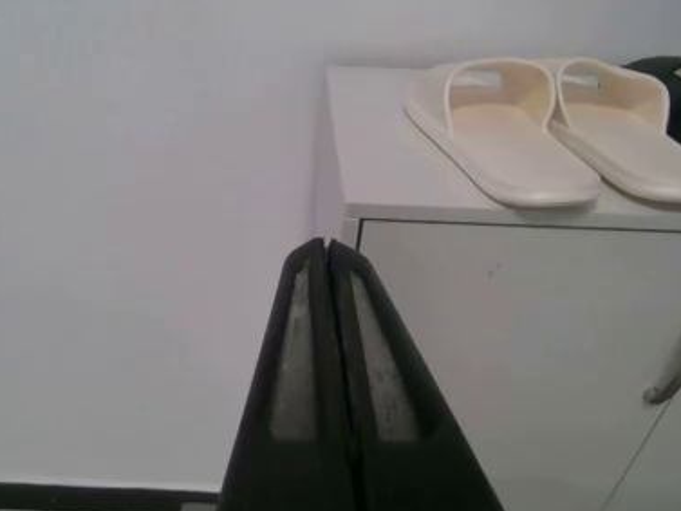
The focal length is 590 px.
**Question:** How much more remote from the camera is the spot at [116, 130] than the cabinet at [515, 315] in cm?
**Answer:** 17.5 centimetres

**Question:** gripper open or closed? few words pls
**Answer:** Closed, fingertips together

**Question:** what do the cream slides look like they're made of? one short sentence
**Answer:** They look like molded foam or soft plastic.

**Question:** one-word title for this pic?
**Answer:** Slippers

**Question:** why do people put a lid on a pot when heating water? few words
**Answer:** So it boils faster

**Question:** What's the distance from my viewpoint to the spot at [295, 38] in cm?
**Answer:** 50.6 centimetres

